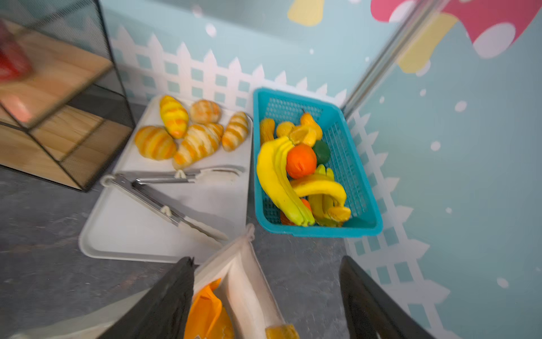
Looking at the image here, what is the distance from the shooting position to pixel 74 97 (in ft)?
0.879

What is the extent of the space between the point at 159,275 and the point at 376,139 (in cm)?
51.6

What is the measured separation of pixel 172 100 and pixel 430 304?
63.2cm

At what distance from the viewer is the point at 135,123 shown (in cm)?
42.7

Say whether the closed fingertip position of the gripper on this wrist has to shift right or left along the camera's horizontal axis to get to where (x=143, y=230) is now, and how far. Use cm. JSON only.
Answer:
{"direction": "left", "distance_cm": 21.8}

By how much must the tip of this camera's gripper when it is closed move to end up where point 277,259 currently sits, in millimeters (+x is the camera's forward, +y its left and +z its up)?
(288, -23, -134)

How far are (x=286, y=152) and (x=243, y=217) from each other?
0.157 m

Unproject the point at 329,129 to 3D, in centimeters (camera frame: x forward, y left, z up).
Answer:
(56.3, -18.6, 9.0)

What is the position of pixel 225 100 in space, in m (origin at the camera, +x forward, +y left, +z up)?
(0.537, 0.115, 0.163)

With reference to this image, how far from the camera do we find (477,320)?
24.9 cm

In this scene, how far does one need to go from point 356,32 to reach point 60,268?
0.669 m

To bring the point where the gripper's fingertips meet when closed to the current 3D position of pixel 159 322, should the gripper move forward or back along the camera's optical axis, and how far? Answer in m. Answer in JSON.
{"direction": "back", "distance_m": 0.027}

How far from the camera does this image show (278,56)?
44.7cm

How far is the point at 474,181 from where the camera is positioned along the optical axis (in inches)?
10.68

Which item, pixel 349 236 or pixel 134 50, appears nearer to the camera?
pixel 349 236

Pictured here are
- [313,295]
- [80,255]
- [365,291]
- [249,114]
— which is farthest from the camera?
[249,114]

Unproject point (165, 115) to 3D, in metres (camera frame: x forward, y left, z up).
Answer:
(0.450, 0.238, 0.102)

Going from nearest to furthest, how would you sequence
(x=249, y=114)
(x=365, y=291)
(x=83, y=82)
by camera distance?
(x=365, y=291)
(x=83, y=82)
(x=249, y=114)

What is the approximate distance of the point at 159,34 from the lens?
1.336ft

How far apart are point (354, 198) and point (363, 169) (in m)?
0.067

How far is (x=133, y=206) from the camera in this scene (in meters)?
0.354

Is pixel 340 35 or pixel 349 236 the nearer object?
pixel 349 236

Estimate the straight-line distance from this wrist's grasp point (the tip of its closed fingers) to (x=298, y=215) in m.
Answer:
0.203

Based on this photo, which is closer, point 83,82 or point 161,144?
point 83,82

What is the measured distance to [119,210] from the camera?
0.345 m

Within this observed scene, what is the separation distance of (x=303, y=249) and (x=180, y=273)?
0.373 metres

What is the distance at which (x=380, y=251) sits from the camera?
1.315ft
